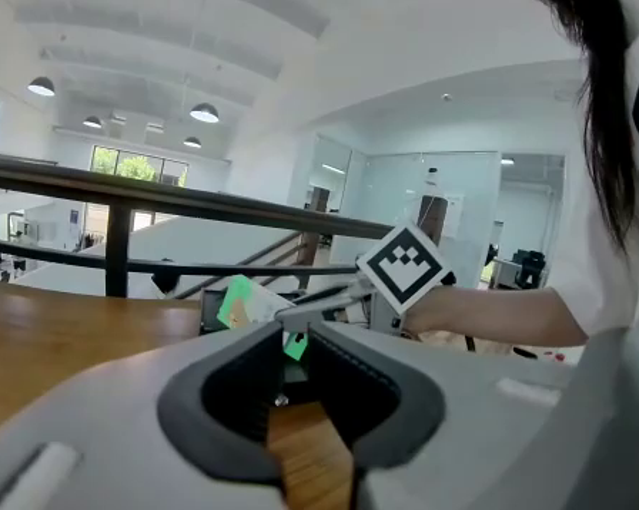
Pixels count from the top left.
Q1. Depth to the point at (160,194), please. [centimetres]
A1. 44.4 cm

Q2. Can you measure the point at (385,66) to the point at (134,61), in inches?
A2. 194.9 in

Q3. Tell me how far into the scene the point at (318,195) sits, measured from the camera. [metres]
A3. 2.465 m

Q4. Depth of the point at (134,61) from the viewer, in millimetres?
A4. 2324 mm

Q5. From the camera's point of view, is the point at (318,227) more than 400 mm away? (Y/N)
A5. Y

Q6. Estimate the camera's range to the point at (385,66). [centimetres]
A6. 150.2 cm

